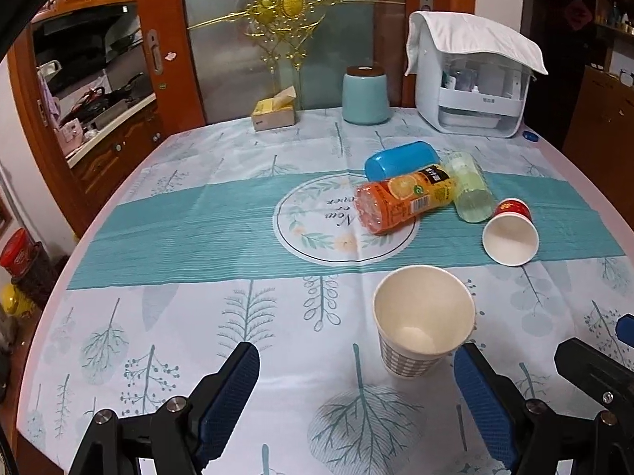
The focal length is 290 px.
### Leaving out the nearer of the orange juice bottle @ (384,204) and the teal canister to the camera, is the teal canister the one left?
yes

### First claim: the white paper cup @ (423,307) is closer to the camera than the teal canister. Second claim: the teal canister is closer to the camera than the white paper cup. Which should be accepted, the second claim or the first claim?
the first claim

